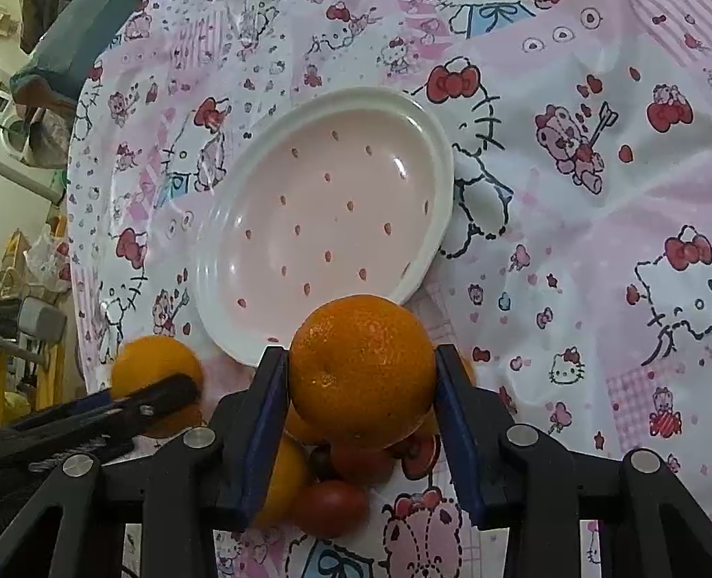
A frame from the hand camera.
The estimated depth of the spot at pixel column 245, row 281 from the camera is 30 cm.
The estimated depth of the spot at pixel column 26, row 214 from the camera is 203 cm.
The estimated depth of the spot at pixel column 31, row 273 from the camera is 162 cm.
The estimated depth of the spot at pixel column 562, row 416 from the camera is 16 cm.
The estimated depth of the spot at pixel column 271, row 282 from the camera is 29 cm.
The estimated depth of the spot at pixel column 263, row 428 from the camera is 9 cm.
